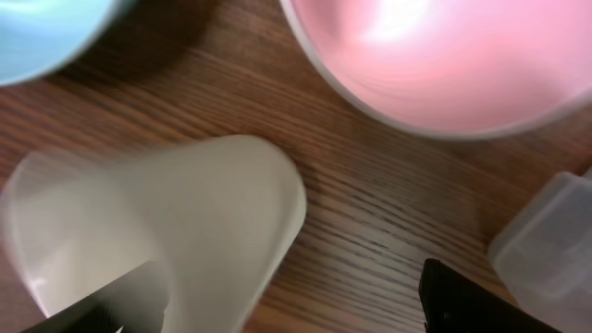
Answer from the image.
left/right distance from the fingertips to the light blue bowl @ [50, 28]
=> 0.091m left
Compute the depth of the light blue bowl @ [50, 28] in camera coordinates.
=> 0.110m
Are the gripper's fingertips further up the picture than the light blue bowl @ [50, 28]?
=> no
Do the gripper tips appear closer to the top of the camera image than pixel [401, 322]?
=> yes
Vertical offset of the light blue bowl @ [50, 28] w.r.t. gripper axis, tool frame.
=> 0.070m up
